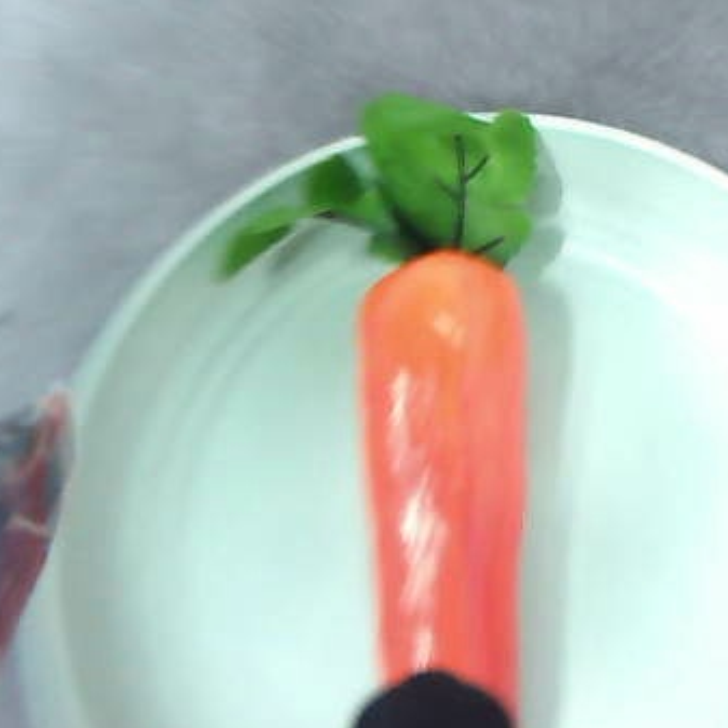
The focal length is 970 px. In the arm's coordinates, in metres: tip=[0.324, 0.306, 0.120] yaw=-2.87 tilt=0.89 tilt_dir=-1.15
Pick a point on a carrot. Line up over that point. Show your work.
Carrot: pixel (443, 474)
Going straight down, the gripper lands at: (479, 536)
Gap right in the picture: about -0.007 m
Gap up in the picture: about 0.012 m
Picture right, in the arm's axes = (cos(yaw), sin(yaw)) = (cos(-2.87), sin(-2.87)) = (-0.963, -0.268)
Picture up, in the arm's axes = (-sin(yaw), cos(yaw)) = (0.268, -0.963)
Move = gap right * picture right + gap up * picture up = -0.007 * (-0.963, -0.268) + 0.012 * (0.268, -0.963) = (0.010, -0.010) m
New position = tip + move = (0.324, 0.306) + (0.010, -0.010) = (0.334, 0.296) m
Length of the move = sqrt(0.010^2 + (-0.010)^2) = 0.014 m
Lined up before moving (within 0.02 m)? 0.014 < 0.02, so yes
